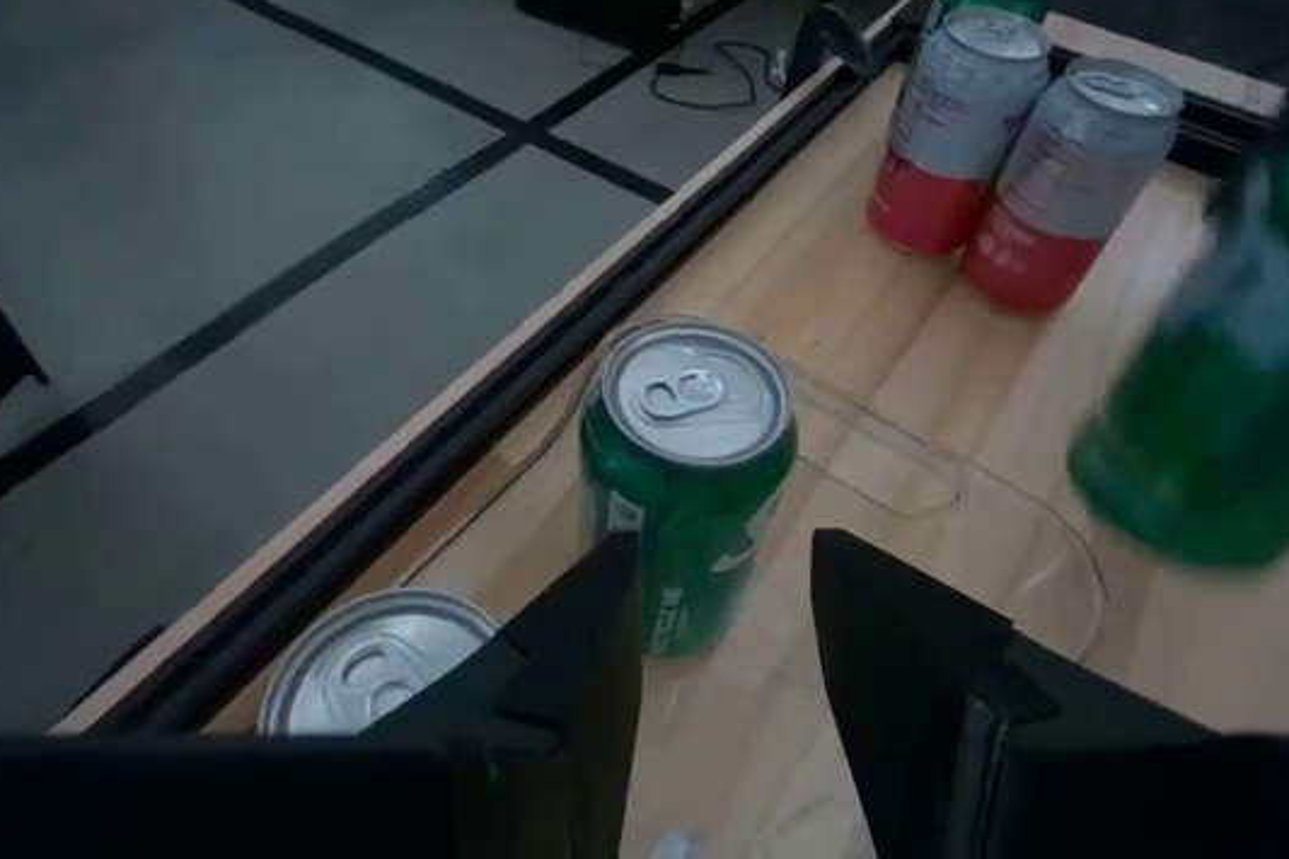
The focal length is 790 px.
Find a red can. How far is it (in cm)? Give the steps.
Location: (975, 81)
Endpoints: (900, 100), (1004, 153)
Apparent span = √((1004 - 900)² + (153 - 100)²) = 117 px
Physical span ≈ 6.2 cm
Distance = focal length × physical span / apparent span = 790 × 6.2 / 117 = 41.9 cm
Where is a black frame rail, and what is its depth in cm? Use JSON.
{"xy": [209, 669], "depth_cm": 27.4}
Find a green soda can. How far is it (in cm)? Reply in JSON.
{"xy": [1256, 412], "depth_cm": 19.4}
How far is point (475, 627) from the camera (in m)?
0.174
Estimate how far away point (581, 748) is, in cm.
6.3
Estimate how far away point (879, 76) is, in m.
0.598
